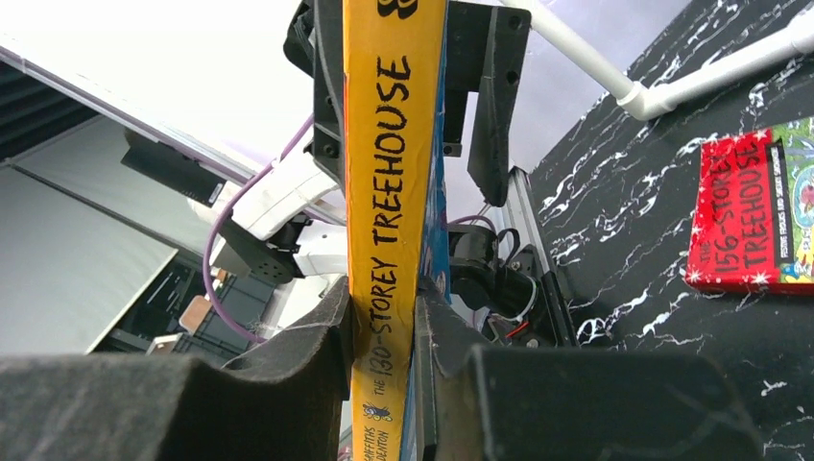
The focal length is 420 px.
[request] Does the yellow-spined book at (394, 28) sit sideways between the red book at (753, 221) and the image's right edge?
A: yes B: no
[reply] B
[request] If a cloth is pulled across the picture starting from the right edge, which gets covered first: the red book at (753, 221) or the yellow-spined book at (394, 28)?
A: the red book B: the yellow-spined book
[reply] A
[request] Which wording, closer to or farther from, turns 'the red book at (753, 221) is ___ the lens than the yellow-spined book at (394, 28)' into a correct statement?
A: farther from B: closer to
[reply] A
